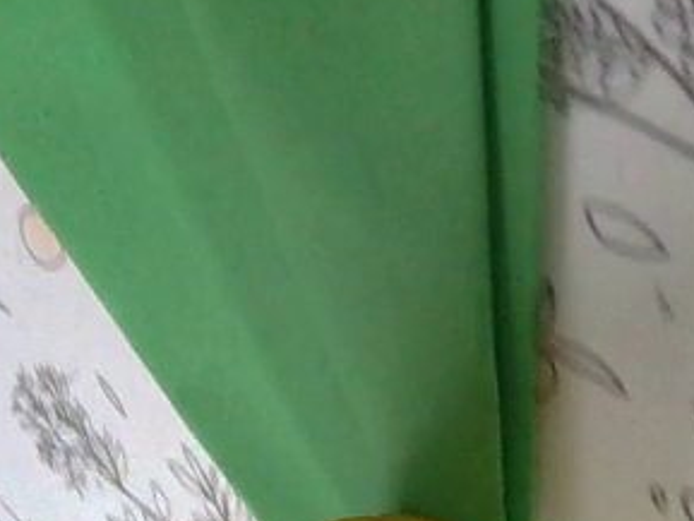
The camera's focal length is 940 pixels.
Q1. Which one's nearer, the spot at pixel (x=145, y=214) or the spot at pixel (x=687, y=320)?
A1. The spot at pixel (x=687, y=320).

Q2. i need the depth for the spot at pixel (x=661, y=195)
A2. 67 mm.

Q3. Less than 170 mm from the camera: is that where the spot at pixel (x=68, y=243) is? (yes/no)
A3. Yes.

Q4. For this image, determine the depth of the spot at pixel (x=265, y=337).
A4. 94 mm.

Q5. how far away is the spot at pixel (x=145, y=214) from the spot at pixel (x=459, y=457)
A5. 42 mm.

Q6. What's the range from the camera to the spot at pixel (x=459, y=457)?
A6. 84 mm.

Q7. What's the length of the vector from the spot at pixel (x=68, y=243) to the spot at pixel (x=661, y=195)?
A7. 73 mm.

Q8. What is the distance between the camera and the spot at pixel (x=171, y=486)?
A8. 117 mm.

